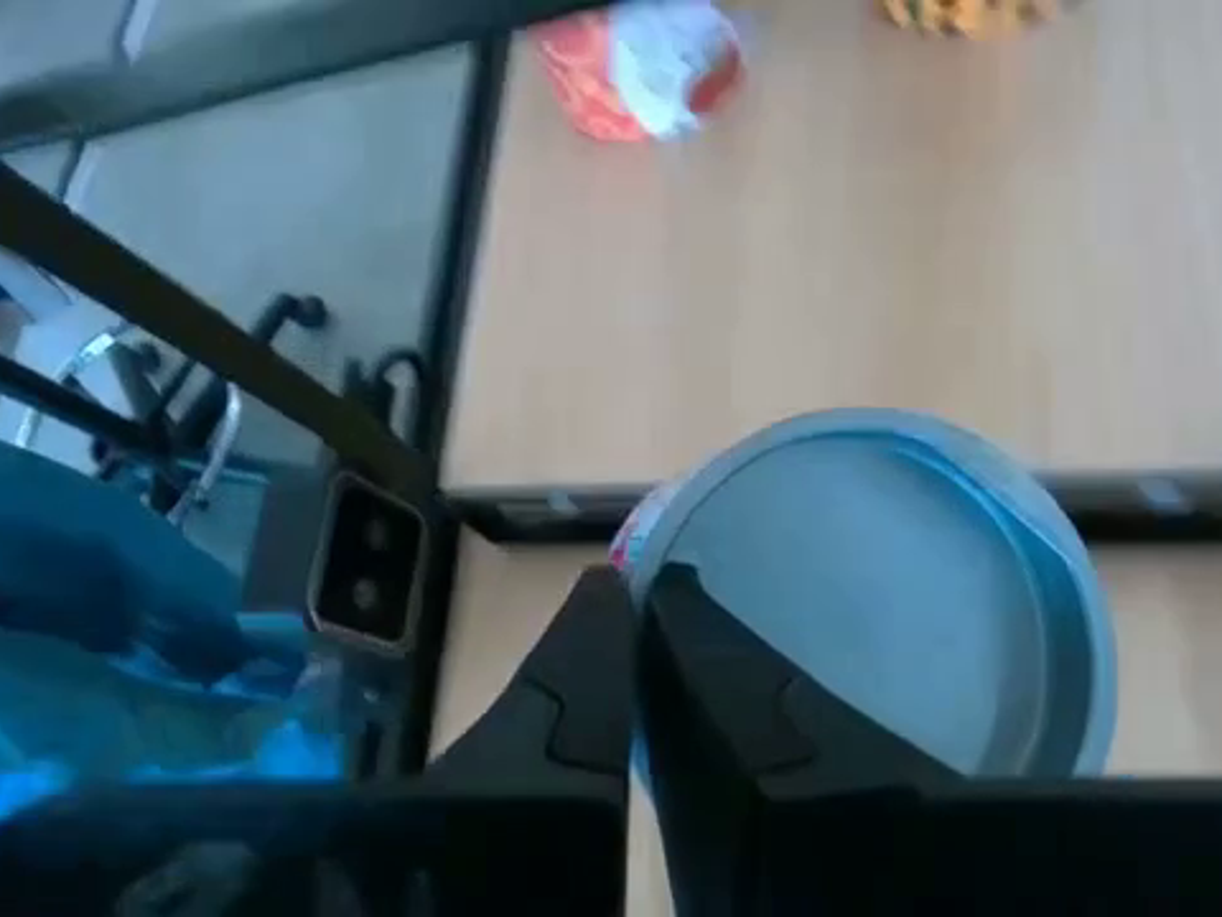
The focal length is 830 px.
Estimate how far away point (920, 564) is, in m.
0.117
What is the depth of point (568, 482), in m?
0.211
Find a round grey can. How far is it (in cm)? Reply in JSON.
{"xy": [869, 533], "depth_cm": 11.7}
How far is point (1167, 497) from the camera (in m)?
0.167
